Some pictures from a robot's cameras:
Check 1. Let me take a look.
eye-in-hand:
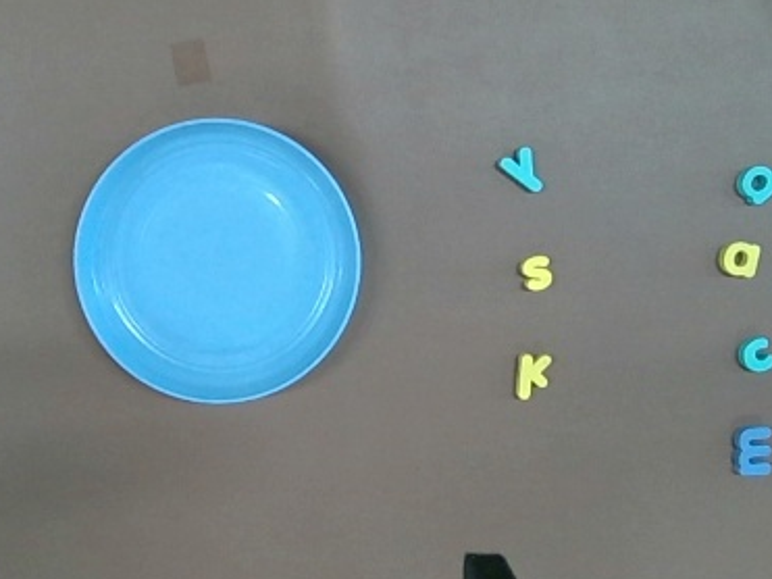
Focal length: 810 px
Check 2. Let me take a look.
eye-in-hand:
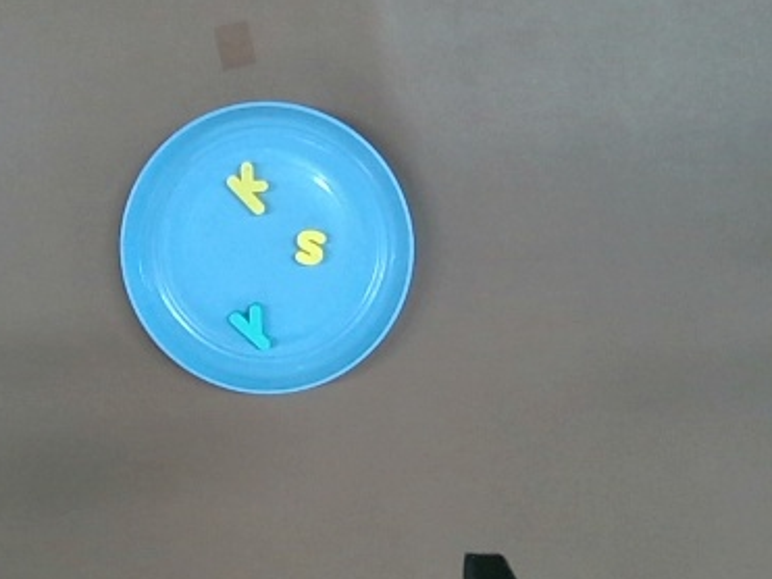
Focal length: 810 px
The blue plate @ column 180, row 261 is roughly 7.8 inches across.
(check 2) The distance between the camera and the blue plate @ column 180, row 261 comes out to 22.1 inches.
